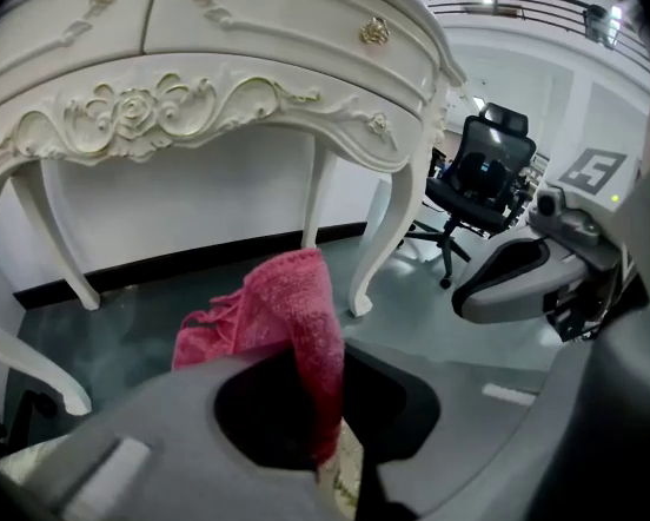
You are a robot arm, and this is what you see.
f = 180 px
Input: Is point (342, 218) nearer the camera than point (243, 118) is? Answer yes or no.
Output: No
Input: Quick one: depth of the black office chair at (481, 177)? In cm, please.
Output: 95.7
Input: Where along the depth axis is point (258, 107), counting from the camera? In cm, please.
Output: 12.4
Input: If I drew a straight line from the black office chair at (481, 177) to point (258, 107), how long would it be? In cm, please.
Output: 150.8
